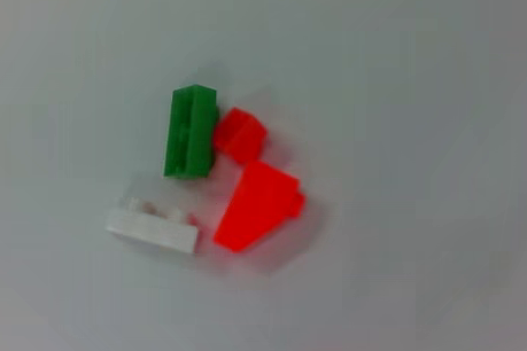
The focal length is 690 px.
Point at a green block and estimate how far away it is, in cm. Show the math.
Position in the image: (193, 112)
Opposite edges: (187, 178), (197, 85)
Size in pixels = sqrt((197 - 187)**2 + (178 - 85)**2) = 94 px
True size ~ 3.2 cm
Distance = focal length * true size / size in pixels = 690 * 3.2 / 94 = 23.5 cm
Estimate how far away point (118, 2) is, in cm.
26.4
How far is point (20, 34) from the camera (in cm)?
26.3
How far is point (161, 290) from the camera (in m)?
0.248
